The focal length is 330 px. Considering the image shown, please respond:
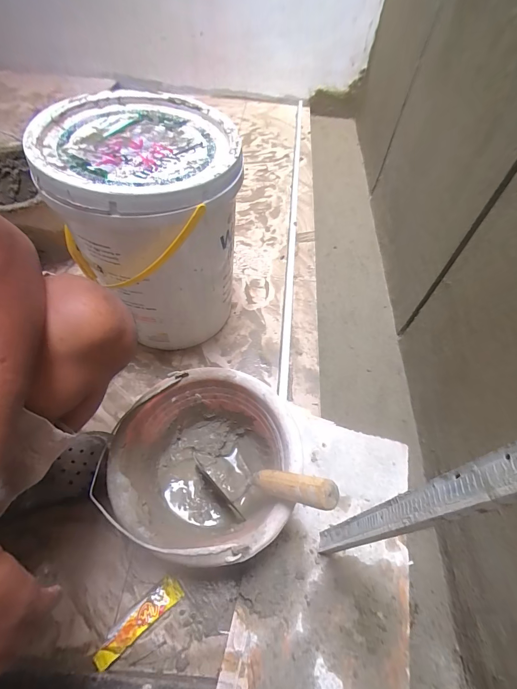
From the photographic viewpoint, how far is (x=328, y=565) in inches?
18.79

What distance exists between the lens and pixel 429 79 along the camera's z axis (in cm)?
81.7

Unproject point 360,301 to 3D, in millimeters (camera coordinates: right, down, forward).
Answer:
(274, -116, 876)

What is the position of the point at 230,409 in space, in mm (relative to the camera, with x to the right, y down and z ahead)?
(-47, 109, 546)

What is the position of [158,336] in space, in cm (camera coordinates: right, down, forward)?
(-20.4, -1.6, 66.4)

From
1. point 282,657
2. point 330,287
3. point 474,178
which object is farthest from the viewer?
point 330,287

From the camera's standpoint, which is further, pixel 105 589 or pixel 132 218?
pixel 105 589

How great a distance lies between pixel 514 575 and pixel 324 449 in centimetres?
28.2

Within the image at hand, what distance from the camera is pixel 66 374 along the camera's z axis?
302 mm

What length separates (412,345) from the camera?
2.430ft

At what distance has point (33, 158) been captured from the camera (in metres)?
0.410

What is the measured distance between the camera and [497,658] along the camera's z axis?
1.362 feet

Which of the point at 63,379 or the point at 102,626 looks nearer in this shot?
the point at 63,379

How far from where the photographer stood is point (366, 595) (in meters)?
0.460

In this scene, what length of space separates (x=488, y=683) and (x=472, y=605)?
0.263ft

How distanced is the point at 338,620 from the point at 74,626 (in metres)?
0.364

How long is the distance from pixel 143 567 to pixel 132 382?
12.67 inches

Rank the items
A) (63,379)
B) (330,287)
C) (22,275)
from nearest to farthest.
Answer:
(22,275)
(63,379)
(330,287)

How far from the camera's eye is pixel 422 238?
2.526 ft

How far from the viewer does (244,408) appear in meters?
0.532

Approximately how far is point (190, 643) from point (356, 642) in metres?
0.225

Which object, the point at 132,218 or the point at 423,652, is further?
the point at 423,652

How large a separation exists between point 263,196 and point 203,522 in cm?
94.6
